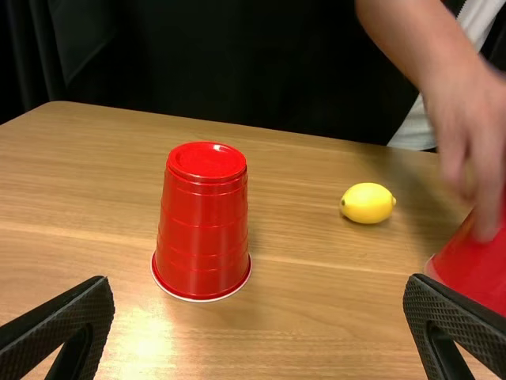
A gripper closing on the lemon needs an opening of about 0.07 m.
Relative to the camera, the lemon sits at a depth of 0.37 m.
